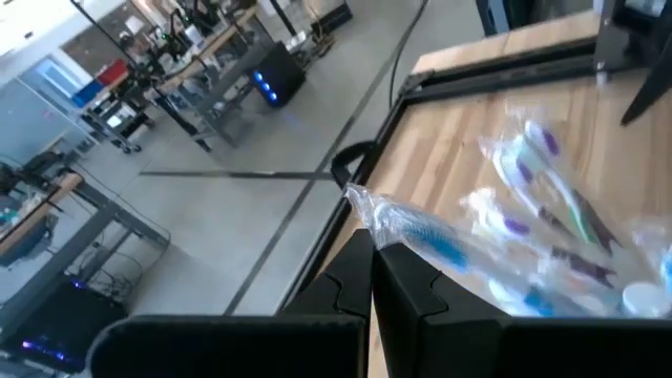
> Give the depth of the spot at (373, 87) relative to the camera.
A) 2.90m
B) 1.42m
A) 2.90m
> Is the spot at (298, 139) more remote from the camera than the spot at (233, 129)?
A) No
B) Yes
A) No
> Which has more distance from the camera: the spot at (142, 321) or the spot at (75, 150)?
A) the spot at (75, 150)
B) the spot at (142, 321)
A) the spot at (75, 150)
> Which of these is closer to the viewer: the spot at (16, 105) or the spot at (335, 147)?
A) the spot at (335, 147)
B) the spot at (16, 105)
A) the spot at (335, 147)
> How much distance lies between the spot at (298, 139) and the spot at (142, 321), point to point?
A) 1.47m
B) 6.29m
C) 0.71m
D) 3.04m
D) 3.04m
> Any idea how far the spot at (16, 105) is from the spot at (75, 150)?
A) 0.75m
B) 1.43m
A) 0.75m
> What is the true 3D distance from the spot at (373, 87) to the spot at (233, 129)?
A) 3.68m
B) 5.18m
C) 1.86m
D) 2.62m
C) 1.86m
